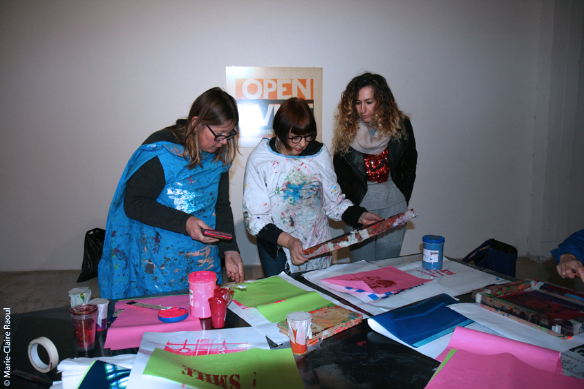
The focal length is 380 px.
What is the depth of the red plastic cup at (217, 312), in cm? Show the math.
Opposite edges: (216, 296), (221, 328)
True size ≈ 9.7 cm
Apparent size = √((221 - 216)² + (328 - 296)²) = 32 px
Depth = focal length × true size / apparent size = 380 × 9.7 / 32 = 115.2 cm
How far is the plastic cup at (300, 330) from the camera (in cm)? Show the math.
Opposite edges: (299, 311), (299, 354)
True size ≈ 11.2 cm
Apparent size = 354 - 311 = 43 px
Depth = focal length × true size / apparent size = 380 × 11.2 / 43 = 99.0 cm
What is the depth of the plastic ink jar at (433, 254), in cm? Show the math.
Opposite edges: (433, 234), (433, 269)
True size ≈ 15.4 cm
Apparent size = 269 - 234 = 35 px
Depth = focal length × true size / apparent size = 380 × 15.4 / 35 = 167.2 cm
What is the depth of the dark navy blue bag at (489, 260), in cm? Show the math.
Opposite edges: (462, 259), (515, 275)
True size ≈ 29.0 cm
Apparent size = √((515 - 462)² + (275 - 259)²) = 55 px
Depth = focal length × true size / apparent size = 380 × 29.0 / 55 = 200.4 cm
